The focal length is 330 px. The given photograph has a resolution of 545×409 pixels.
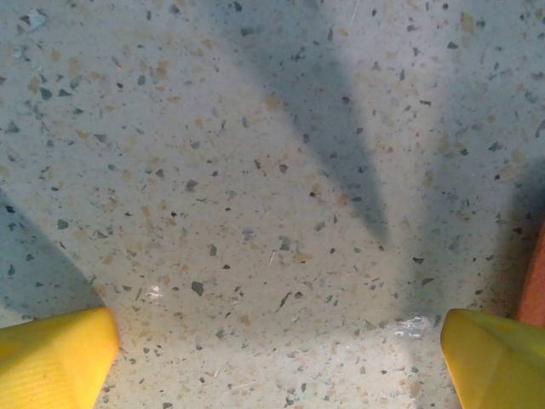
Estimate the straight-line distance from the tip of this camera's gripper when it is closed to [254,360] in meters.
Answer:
0.016

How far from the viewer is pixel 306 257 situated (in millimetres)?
93

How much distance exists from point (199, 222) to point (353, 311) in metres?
0.052

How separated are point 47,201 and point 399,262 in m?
0.097

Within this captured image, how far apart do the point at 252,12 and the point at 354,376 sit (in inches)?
4.21

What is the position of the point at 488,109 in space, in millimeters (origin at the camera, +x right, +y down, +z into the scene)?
(58, -25, 88)

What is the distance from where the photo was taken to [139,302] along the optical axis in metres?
0.092

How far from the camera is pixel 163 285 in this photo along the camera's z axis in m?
0.091

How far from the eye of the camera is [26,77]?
77mm

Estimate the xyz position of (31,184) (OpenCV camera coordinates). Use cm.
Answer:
(-6.1, -0.5, 8.3)

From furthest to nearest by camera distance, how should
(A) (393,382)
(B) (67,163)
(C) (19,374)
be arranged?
1. (A) (393,382)
2. (B) (67,163)
3. (C) (19,374)

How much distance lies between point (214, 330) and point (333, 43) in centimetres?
8.4

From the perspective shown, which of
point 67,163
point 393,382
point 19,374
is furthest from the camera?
point 393,382

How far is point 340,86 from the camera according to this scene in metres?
0.084

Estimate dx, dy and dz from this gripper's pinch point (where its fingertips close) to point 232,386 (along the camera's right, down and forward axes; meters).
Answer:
(-0.013, 0.021, 0.007)

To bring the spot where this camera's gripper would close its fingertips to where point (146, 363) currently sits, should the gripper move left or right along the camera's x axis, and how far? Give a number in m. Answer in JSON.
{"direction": "left", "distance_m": 0.038}

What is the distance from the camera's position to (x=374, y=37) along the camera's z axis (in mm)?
82

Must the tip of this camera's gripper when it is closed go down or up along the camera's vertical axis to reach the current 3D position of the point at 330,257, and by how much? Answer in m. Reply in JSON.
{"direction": "up", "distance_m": 0.019}

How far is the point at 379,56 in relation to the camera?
0.271ft

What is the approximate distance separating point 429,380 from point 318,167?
7.9cm

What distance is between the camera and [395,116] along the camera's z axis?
0.086 meters

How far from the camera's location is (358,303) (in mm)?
98

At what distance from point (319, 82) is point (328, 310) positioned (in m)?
0.064

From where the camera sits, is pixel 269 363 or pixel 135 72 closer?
pixel 135 72

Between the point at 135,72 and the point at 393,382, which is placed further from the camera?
the point at 393,382

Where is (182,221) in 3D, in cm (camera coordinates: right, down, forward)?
(-2.4, 0.5, 8.8)
